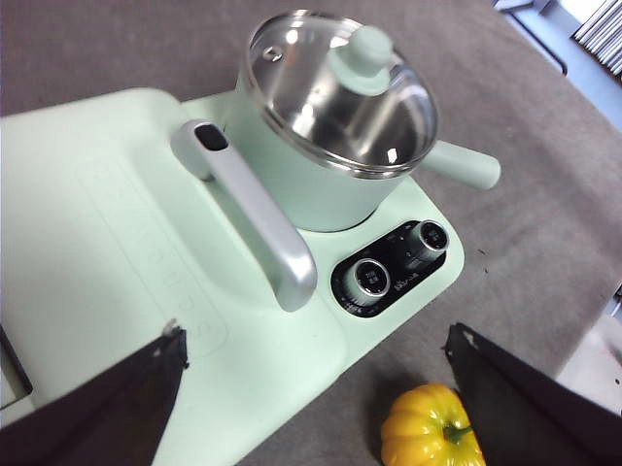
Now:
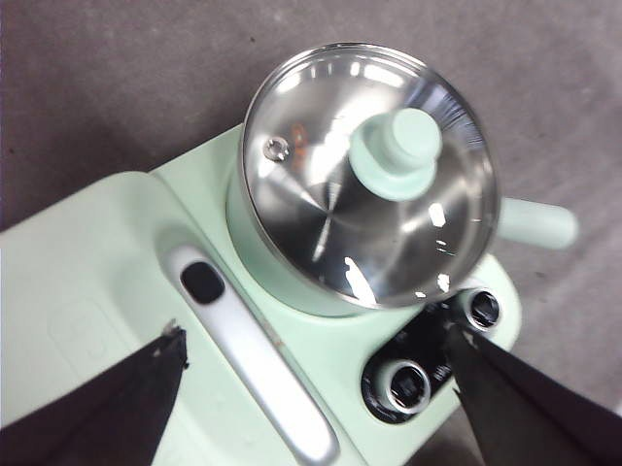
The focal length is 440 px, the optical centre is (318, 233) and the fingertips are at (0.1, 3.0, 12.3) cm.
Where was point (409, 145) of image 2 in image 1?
[372, 42]
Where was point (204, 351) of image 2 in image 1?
[202, 212]
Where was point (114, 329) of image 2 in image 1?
[130, 182]
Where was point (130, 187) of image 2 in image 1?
[151, 97]
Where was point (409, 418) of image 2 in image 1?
[373, 314]
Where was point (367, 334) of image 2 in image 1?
[337, 246]
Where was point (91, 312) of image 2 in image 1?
[112, 167]
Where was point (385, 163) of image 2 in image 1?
[354, 65]
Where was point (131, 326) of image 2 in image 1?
[145, 182]
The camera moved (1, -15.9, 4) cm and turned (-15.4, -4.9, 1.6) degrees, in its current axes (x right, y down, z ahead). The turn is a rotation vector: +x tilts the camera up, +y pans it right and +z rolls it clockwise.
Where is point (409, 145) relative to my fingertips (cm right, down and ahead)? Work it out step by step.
In image 1: (372, 42)
Lens distortion: small
Without the rotation = (372, 42) rotated by (15.4, 4.9, -1.6) degrees = (416, -129)
Parallax in y = -129 − 145 = -274 px
Pixels from centre = -129 − 233 = -362 px
Depth = (focal length × move down − pixels from centre × move ahead) / parallax = (440 × (-15.9) − (-362) × 4) / (-274) = (-6996 − (-1448)) / (-274) = -5548 / (-274) = 20.2 cm
Right of the camera = (x − centre x) × depth / focal length = (409 − 318) × 20.2 / 440 = 4.2 cm
Down from the camera = (y − centre y) × depth / focal length = (145 − 233) × 20.2 / 440 = -4.0 cm
Offset = (right, down, depth) − fingertips = (4.2, -4.0, 20.2) − (0.1, 3.0, 12.3) = (4.1, -7.0, 7.9) cm
If I closed now, would that point be between the fingertips? no
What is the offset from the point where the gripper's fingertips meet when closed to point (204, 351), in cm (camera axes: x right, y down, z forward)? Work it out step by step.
In image 1: (202, 212)
Lens distortion: small
Without the rotation = (202, 212) rotated by (15.4, 4.9, -1.6) degrees = (235, 93)
Parallax in y = 93 − 351 = -258 px
Pixels from centre = 93 − 233 = -140 px
Depth = (focal length × move down − pixels from centre × move ahead) / parallax = (440 × (-15.9) − (-140) × 4) / (-258) = (-6996 − (-560)) / (-258) = -6436 / (-258) = 24.9 cm
Right of the camera = (x − centre x) × depth / focal length = (204 − 318) × 24.9 / 440 = -6.5 cm
Down from the camera = (y − centre y) × depth / focal length = (351 − 233) × 24.9 / 440 = 6.7 cm
Offset = (right, down, depth) − fingertips = (-6.5, 6.7, 24.9) − (0.1, 3.0, 12.3) = (-6.6, 3.7, 12.6) cm
If I closed now, would that point be between the fingertips? no
